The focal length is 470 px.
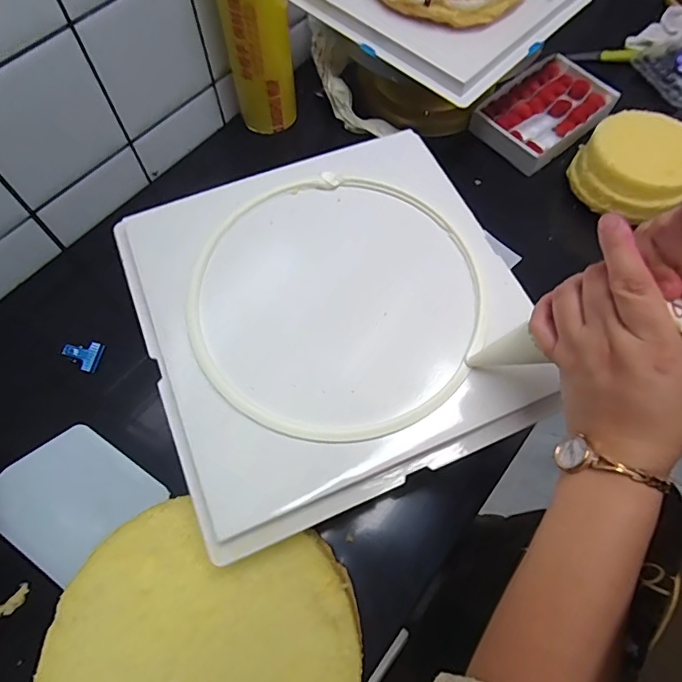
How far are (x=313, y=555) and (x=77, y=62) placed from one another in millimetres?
592

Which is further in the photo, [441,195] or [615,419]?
[441,195]

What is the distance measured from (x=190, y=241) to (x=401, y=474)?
28.5 cm

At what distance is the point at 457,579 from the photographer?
0.973 meters

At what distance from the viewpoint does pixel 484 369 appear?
382 millimetres

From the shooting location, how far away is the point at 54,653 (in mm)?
362

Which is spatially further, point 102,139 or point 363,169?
point 102,139

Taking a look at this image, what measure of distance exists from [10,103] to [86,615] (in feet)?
1.741

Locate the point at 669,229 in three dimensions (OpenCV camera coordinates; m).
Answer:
(0.172, -0.059, 0.244)

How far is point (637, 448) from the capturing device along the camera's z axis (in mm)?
253

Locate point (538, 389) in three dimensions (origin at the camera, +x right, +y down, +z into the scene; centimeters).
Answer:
(15.7, 3.8, 37.0)

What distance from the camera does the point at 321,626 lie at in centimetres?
37.1

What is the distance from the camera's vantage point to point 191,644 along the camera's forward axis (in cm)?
36.3

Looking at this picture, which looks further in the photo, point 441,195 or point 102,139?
point 102,139

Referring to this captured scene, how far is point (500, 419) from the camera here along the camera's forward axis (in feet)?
1.235

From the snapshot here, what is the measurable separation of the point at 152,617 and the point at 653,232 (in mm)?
440

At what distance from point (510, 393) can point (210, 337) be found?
0.252 meters

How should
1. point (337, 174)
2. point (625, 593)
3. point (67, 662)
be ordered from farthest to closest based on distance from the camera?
point (337, 174)
point (67, 662)
point (625, 593)

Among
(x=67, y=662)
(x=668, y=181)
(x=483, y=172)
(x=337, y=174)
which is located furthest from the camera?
(x=483, y=172)

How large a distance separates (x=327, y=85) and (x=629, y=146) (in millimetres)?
416

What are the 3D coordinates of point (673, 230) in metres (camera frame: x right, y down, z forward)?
(0.173, -0.057, 0.242)

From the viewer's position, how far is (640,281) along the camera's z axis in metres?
0.238

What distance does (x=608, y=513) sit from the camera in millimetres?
252
